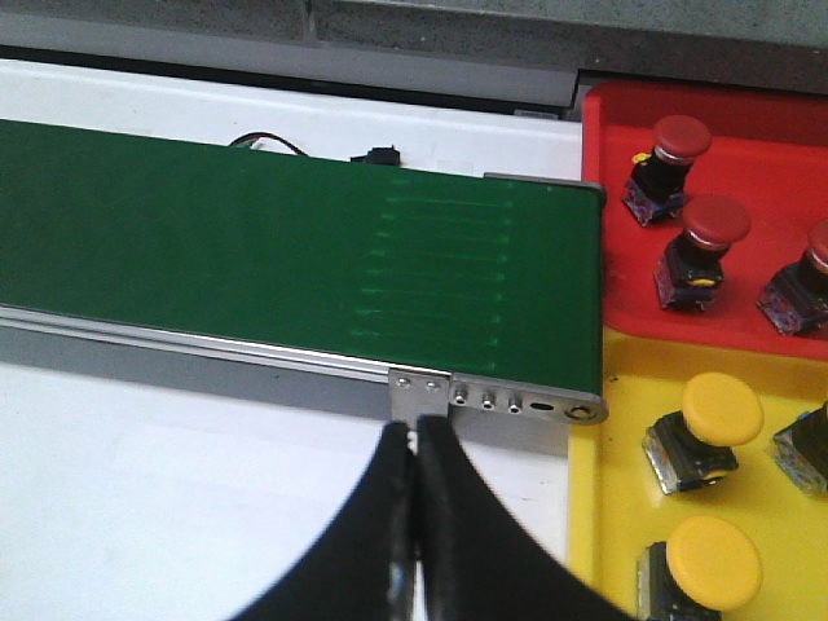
Judging by the wrist camera, the tool tip reaches alignment with the yellow button located at (714,563) by moving down.
Measured sideways from the fingers, the position of the red button located at (682,136) is 17 cm to the right.
Relative to my fingers, the yellow tray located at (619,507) is on my right.
